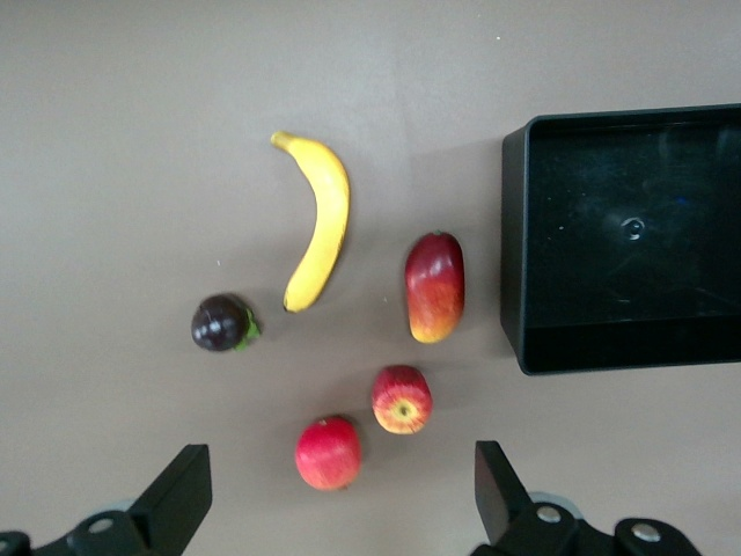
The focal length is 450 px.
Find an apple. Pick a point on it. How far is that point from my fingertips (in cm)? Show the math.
Where the fingertips would meet: pixel (345, 452), depth: about 16.4 cm
Apple: pixel (402, 399), depth: about 48.3 cm
Forward = object depth - fingertip depth = 48.3 - 16.4 = 31.9 cm
Right of the fingertips: about 4.1 cm
Down from the fingertips: about 6.3 cm
Distance = sqrt(forward^2 + right^2 + down^2) = sqrt(31.9^2 + 4.1^2 + 6.3^2) = 32.8 cm
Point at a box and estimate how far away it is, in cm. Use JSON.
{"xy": [515, 244], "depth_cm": 43.4}
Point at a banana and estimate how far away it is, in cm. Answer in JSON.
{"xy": [318, 220], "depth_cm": 46.5}
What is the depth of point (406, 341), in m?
0.53
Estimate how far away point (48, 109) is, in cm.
45.9
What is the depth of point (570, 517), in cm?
10.4
